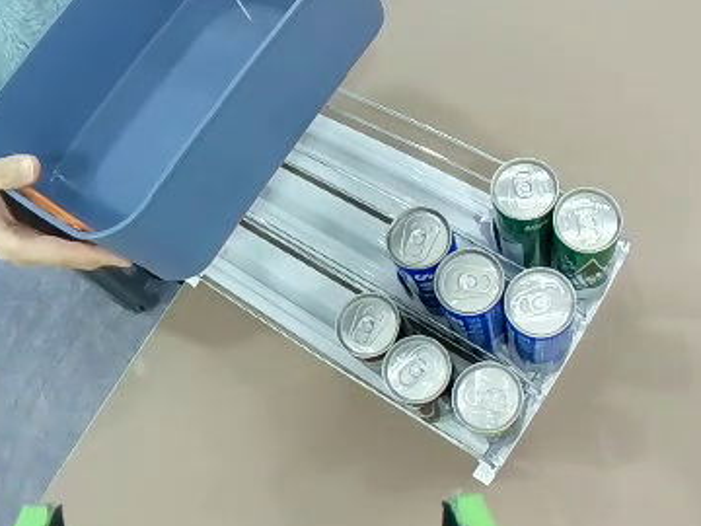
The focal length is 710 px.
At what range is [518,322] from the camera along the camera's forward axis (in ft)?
1.605

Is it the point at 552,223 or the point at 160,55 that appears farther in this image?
the point at 160,55

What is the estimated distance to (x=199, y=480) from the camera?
0.656m

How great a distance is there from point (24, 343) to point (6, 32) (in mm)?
1466

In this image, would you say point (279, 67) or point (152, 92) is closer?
point (279, 67)

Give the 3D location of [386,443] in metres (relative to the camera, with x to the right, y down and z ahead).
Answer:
(0.035, 0.163, 0.625)

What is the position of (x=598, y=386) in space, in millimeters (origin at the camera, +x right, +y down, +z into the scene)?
(223, 107, 594)

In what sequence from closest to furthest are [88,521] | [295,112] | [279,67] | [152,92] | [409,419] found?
[279,67] → [295,112] → [152,92] → [409,419] → [88,521]

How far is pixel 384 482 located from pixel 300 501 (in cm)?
8.1

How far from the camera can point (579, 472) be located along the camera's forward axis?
574mm

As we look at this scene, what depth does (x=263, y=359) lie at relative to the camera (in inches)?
26.78

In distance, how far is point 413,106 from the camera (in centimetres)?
72.8

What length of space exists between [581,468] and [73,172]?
0.508 m

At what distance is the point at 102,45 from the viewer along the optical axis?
1.821 ft

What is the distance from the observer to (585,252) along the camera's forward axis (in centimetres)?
49.6

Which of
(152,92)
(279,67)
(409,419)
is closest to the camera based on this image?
(279,67)

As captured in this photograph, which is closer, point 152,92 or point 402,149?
point 152,92

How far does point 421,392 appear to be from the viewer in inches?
20.07

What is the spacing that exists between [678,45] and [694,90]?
2.24 inches

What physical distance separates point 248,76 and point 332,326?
301mm

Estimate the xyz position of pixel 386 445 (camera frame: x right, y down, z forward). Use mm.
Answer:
(35, 164, 624)

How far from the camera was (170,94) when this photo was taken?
0.566 m
